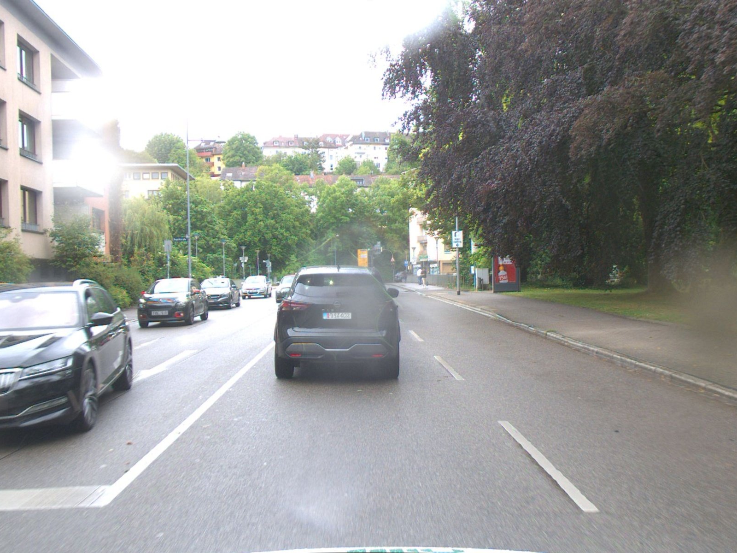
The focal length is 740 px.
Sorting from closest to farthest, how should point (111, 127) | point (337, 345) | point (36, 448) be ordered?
point (36, 448)
point (337, 345)
point (111, 127)

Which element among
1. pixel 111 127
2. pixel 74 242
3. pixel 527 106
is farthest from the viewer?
pixel 111 127

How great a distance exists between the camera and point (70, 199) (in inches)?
1428

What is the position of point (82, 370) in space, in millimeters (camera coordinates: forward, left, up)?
(7272, 2795, -878)

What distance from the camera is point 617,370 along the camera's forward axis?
1208 centimetres

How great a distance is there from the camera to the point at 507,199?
23022 millimetres

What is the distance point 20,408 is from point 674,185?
66.4 ft

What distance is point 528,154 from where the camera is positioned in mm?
21492

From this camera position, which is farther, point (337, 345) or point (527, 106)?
point (527, 106)

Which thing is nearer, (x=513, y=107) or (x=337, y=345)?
(x=337, y=345)

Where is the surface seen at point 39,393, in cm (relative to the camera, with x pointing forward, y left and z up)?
(712, 315, -107)

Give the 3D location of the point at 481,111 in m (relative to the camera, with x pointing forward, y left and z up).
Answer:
(24.99, -3.79, 5.28)

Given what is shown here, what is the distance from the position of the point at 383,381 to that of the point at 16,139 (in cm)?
2299

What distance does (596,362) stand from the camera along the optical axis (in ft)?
42.9

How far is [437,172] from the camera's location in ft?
101

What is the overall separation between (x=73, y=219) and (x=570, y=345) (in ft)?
84.9

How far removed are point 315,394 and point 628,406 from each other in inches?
153

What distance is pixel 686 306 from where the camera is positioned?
2167 centimetres

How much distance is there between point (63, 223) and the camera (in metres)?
30.4

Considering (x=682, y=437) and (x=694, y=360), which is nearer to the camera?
(x=682, y=437)

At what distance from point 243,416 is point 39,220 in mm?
26066

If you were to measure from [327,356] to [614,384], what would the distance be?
415 cm

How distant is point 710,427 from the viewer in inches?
301
